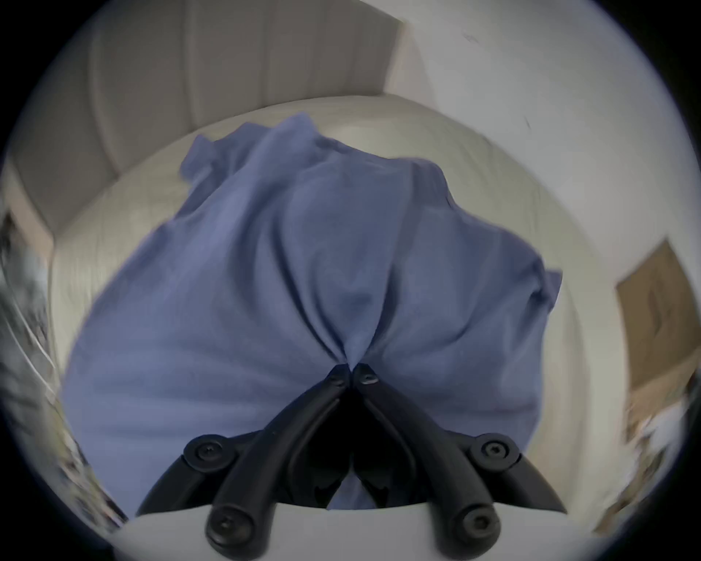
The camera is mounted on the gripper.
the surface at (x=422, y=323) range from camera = 137 mm
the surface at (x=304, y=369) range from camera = 118 mm
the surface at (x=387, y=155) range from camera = 236 mm
